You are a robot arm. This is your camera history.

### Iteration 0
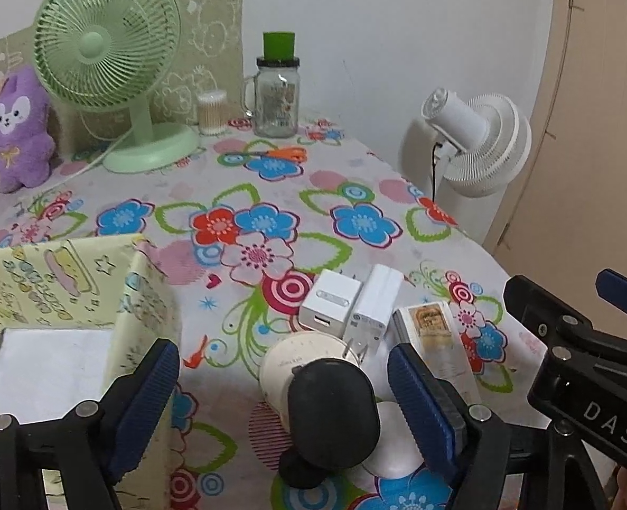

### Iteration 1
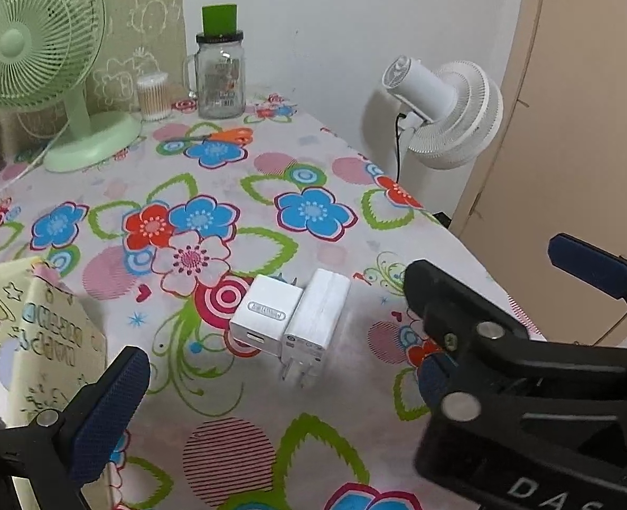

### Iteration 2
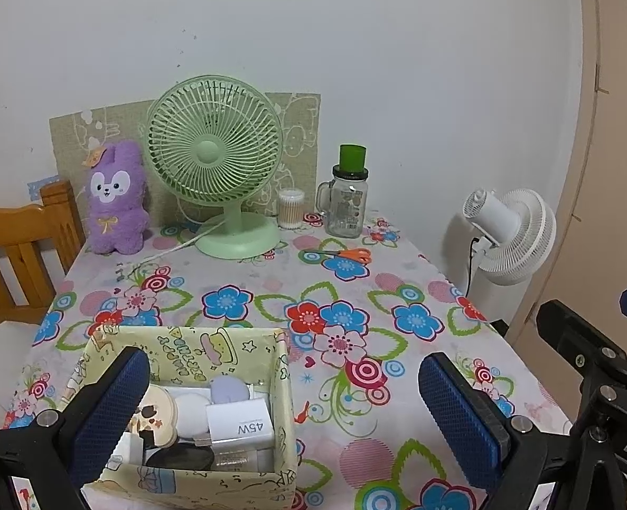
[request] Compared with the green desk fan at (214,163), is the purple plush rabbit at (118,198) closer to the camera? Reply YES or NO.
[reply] NO.
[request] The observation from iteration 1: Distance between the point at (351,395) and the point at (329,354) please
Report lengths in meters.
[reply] Roughly 0.034 m.
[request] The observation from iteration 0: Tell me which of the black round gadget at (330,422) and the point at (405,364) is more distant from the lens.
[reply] The black round gadget at (330,422).
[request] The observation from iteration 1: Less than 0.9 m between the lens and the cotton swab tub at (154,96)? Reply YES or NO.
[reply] YES.
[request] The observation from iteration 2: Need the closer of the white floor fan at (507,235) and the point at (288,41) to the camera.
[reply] The point at (288,41).
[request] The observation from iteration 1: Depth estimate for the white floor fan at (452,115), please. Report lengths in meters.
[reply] Roughly 0.629 m.
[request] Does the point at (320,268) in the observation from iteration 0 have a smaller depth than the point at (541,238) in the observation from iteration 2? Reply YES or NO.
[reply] YES.
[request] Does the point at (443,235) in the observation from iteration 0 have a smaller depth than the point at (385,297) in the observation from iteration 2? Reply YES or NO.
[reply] YES.
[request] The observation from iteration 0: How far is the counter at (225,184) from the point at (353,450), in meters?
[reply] Roughly 0.356 m.
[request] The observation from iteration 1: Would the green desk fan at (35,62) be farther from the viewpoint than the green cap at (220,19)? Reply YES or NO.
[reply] NO.
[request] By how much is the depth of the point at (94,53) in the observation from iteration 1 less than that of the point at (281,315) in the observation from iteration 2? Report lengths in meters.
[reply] 0.207 m.
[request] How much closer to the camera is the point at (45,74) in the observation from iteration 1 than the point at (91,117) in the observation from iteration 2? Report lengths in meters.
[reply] 0.283 m.
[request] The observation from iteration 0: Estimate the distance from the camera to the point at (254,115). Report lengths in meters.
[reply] Roughly 0.522 m.
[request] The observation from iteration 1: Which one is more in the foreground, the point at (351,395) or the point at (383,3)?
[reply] The point at (351,395).
